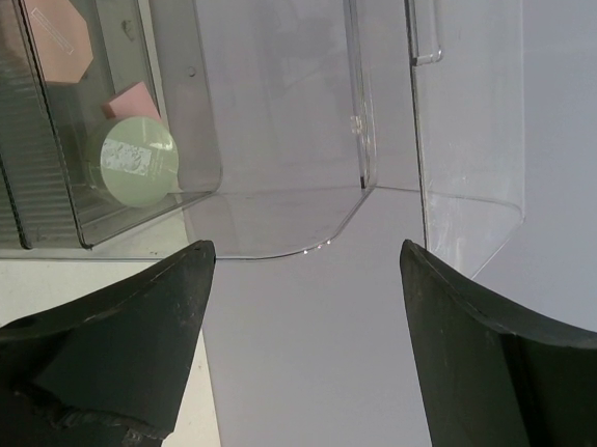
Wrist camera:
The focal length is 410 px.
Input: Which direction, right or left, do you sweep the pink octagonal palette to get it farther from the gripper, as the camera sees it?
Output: Left.
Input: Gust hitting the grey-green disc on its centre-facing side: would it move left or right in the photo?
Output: Left.
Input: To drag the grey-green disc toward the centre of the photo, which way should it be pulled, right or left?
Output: Right.
